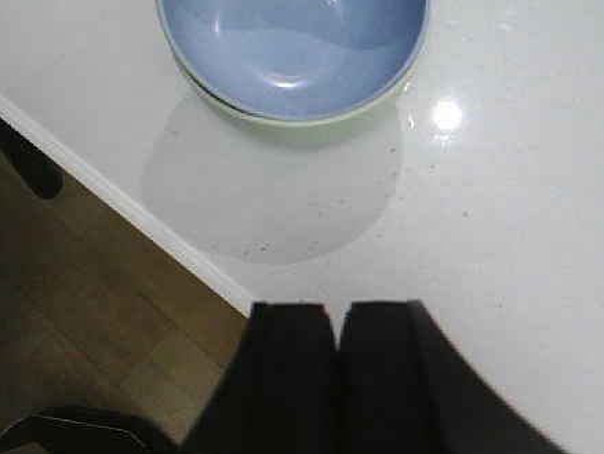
### Estimate depth: the point at 173,359. Give it in centimeters. Just the number.
117.1

### Distance, the point at 581,14 to the point at 128,320? Give it in centimeters. Just the number.
96.3

### From the camera, how far is the point at 128,320? Give it in centimeters. Just the number.
119.4

### Which is closer to where the photo was taken from, the point at 382,431 or the point at 581,14?
point at 382,431

### Could you estimate how far the point at 601,235 is from the camera? Give it in centimeters. Just the number.
34.6

### For the log: distance between the point at 173,359 and the point at 71,431? Give it in centimeters. Just the number.
20.4

